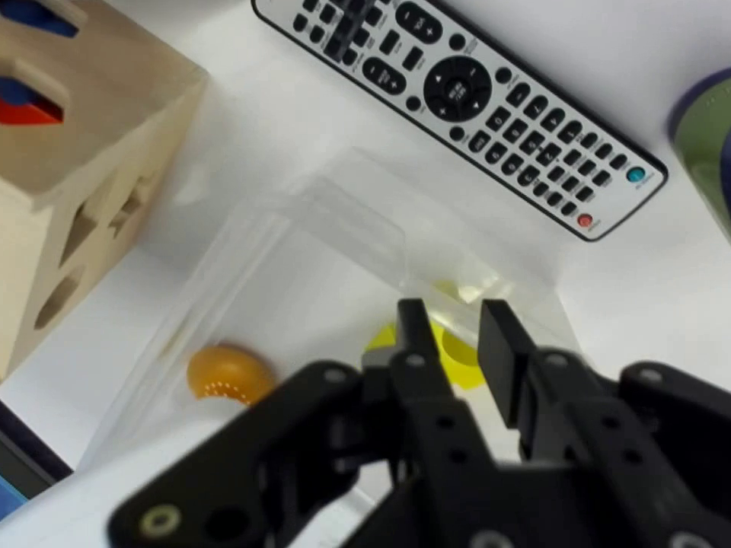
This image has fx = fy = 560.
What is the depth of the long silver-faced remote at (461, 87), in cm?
24.3
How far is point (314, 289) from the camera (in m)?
0.359
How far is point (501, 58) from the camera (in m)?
0.240
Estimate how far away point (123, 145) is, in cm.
23.0
